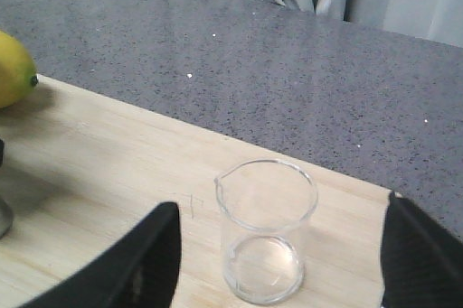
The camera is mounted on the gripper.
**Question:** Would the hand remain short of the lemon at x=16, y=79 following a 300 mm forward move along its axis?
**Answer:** no

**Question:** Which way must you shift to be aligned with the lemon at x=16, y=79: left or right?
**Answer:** left

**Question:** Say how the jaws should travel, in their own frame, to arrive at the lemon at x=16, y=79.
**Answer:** left 197 mm; down 23 mm; forward 219 mm

